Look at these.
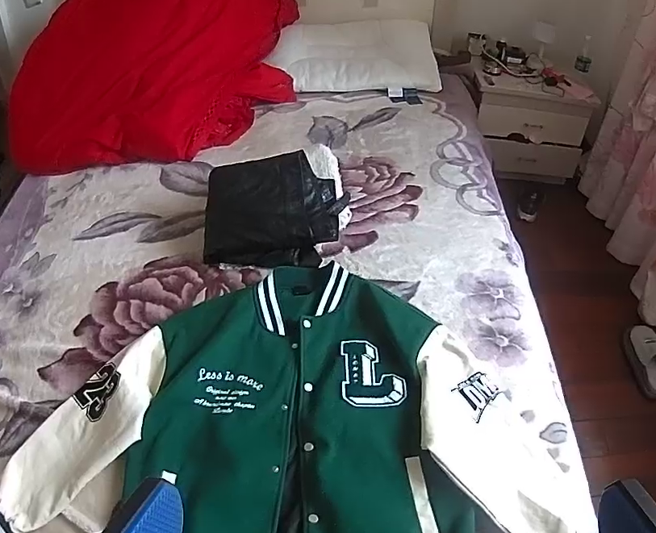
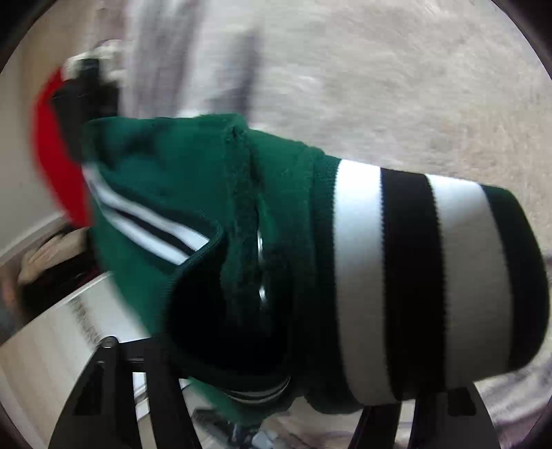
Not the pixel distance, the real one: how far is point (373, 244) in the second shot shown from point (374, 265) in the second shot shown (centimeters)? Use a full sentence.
Measured point to point, point (373, 244) in the second shot shown and point (374, 265) in the second shot shown are 0.5 cm apart.
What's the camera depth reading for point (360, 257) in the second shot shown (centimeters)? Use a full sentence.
From where the picture was taken, point (360, 257) in the second shot shown is about 5.2 cm away.
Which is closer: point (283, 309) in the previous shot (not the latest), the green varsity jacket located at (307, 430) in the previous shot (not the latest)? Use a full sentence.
Comparing how far point (283, 309) in the previous shot (not the latest) and the green varsity jacket located at (307, 430) in the previous shot (not the latest) are from the camera, the nearer is the green varsity jacket located at (307, 430) in the previous shot (not the latest).
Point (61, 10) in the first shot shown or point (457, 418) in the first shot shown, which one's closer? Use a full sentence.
Between point (457, 418) in the first shot shown and point (61, 10) in the first shot shown, the lens is nearest to point (457, 418) in the first shot shown.
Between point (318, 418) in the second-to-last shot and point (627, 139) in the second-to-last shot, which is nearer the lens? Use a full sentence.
Of point (627, 139) in the second-to-last shot and point (318, 418) in the second-to-last shot, the lower depth value goes to point (318, 418) in the second-to-last shot.
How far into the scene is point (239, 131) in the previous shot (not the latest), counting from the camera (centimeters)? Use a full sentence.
Relative to the camera, point (239, 131) in the previous shot (not the latest) sits at a depth of 131.1 cm.
